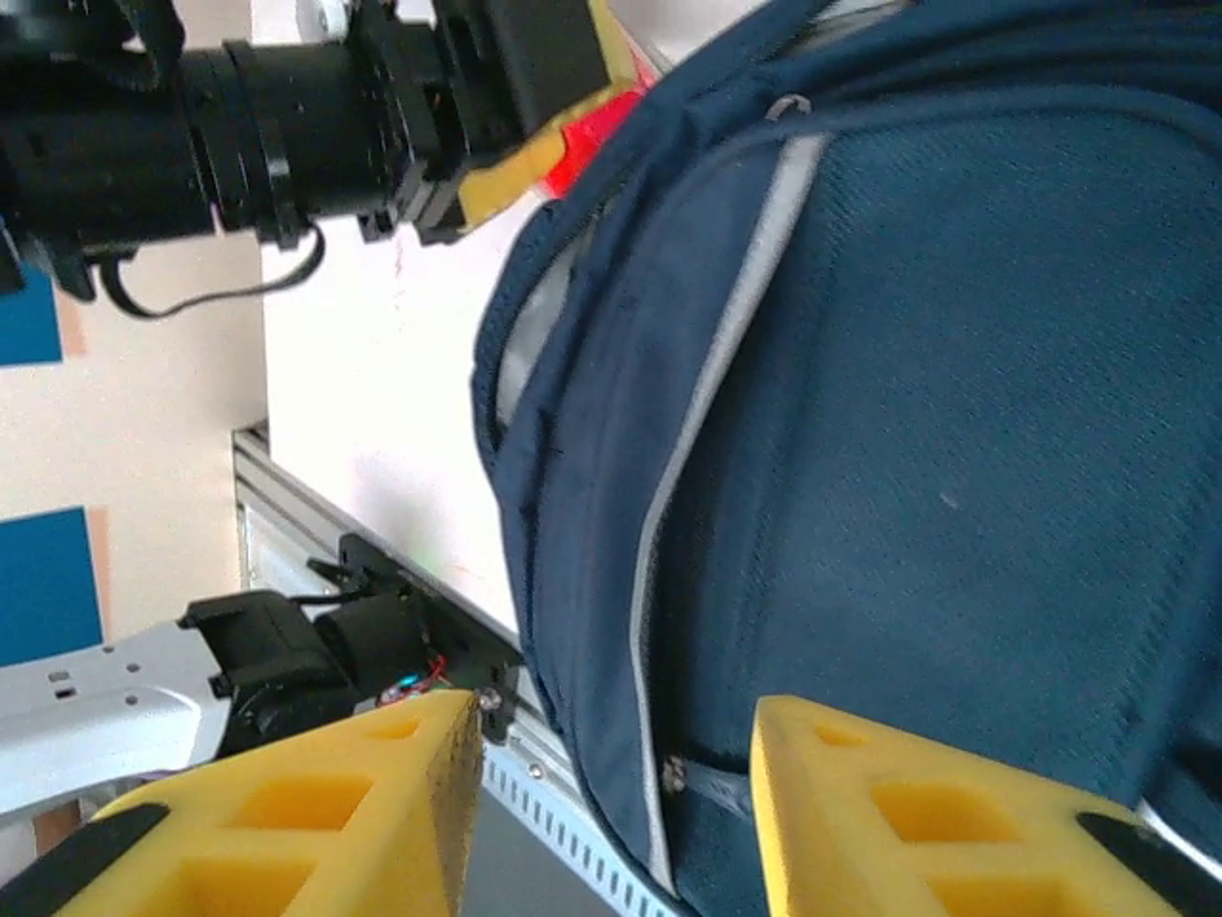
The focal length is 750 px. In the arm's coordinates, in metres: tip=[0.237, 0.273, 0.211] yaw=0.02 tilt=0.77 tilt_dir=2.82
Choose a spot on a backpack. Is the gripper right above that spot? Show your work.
Backpack: at (846, 386)
Where the gripper would land: (956, 515)
Gap right in the picture ≈ -0.031 m
Gap up in the picture ≈ 0.029 m
Picture right, in the arm's axes = (cos(yaw), sin(yaw)) = (cos(0.02), sin(0.02)) = (1.000, 0.020)
Picture up, in the arm's axes = (-sin(yaw), cos(yaw)) = (-0.020, 1.000)
Move = gap right * picture right + gap up * picture up = -0.031 * (1.000, 0.020) + 0.029 * (-0.020, 1.000) = (-0.032, 0.028) m
New position = tip + move = (0.237, 0.273) + (-0.032, 0.028) = (0.205, 0.301) m
Distance to move = sqrt((-0.032)^2 + 0.028^2) = 0.043 m
Lined up (within 0.02 m)? 0.043 >= 0.02, so no
